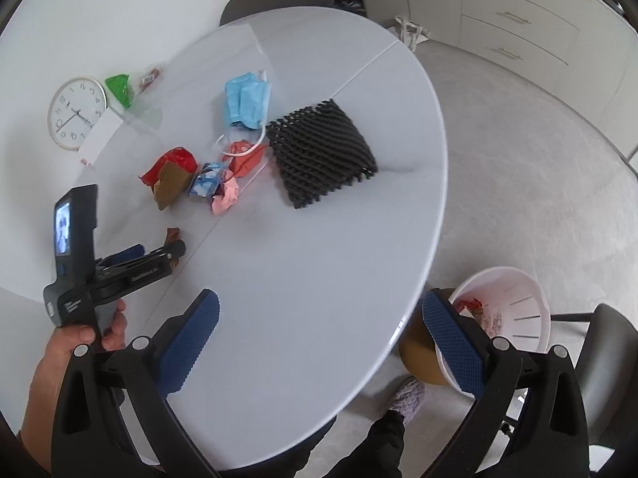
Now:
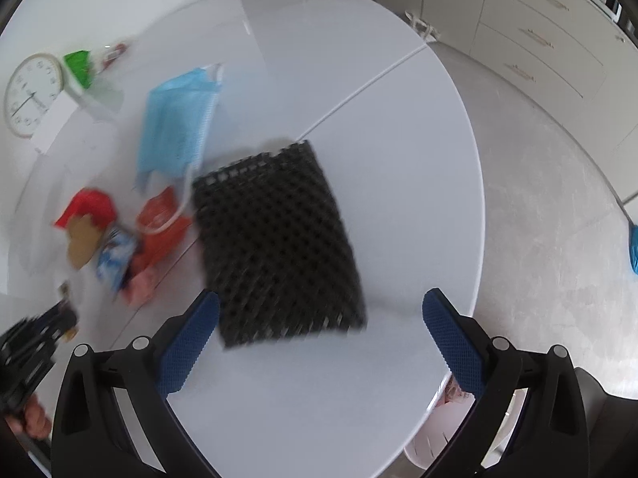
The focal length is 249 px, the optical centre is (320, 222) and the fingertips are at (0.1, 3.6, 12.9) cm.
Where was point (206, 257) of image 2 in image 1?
[279, 164]
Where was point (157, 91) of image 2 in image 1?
[230, 83]
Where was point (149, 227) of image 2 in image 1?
[238, 153]
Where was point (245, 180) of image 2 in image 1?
[299, 119]
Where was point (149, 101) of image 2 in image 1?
[227, 88]
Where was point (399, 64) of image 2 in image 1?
[380, 55]
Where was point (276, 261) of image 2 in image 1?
[322, 157]
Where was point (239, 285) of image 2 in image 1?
[300, 174]
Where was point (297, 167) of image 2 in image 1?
[328, 111]
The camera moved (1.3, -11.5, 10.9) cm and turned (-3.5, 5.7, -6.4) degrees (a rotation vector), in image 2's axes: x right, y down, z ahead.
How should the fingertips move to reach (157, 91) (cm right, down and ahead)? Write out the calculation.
Match in image 1: (230, 83)
Lens distortion: too large to triangulate
Depth by eye: about 16.7 cm
Right of the camera: about -15.0 cm
Down from the camera: about -12.0 cm
Offset = (right, down, depth) - fingertips = (-15.0, -12.0, 16.7) - (0.1, 3.6, 12.9) = (-15.1, -15.6, 3.8) cm
Between the fingers? no
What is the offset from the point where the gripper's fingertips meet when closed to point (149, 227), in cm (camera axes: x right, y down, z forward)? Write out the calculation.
Match in image 1: (238, 153)
Lens distortion: too large to triangulate
Depth by eye: about 15.8 cm
Right of the camera: about -13.2 cm
Down from the camera: about 0.4 cm
Offset = (right, down, depth) - fingertips = (-13.2, 0.4, 15.8) - (0.1, 3.6, 12.9) = (-13.3, -3.2, 2.9) cm
Between the fingers? no
